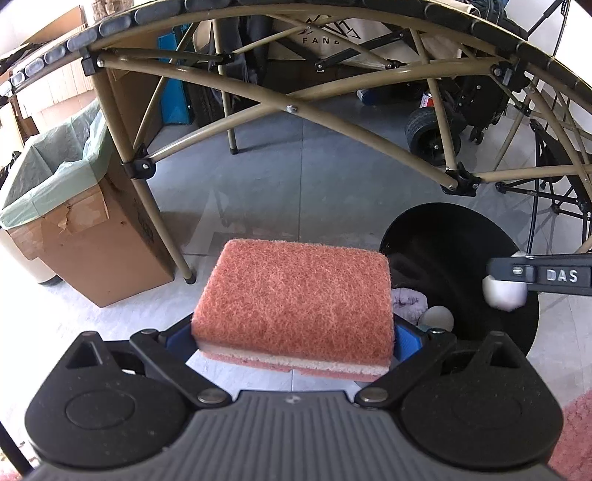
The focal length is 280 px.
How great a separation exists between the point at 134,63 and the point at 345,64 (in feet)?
2.029

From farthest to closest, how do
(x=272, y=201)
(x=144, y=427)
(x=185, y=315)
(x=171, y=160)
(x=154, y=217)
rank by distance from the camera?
(x=171, y=160) > (x=272, y=201) > (x=185, y=315) > (x=154, y=217) > (x=144, y=427)

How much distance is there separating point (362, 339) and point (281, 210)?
0.568 metres

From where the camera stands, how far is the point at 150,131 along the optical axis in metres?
0.822

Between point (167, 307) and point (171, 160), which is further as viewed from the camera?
point (171, 160)

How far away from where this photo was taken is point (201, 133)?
0.266 metres

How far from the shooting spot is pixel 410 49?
0.530m

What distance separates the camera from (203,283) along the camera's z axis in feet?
1.819

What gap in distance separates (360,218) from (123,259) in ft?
1.721

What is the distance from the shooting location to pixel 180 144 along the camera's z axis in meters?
0.278

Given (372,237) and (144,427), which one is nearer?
(144,427)

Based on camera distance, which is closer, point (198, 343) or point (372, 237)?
point (198, 343)

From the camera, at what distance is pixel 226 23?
49.9cm

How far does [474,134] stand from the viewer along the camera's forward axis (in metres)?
0.857

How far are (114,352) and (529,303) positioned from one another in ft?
1.277

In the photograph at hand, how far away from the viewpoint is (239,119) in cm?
24.9

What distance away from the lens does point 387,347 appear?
0.108 metres

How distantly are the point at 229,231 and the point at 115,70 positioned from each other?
0.568 metres

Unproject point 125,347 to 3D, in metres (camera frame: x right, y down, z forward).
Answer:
(-0.061, 0.036, 0.081)

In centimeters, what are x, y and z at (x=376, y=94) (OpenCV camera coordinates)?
(33.3, -62.2, 97.3)

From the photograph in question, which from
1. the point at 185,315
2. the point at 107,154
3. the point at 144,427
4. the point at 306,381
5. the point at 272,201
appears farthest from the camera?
the point at 272,201

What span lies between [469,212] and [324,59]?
0.554m

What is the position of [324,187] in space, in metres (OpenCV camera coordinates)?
(0.078, -0.157, 0.708)
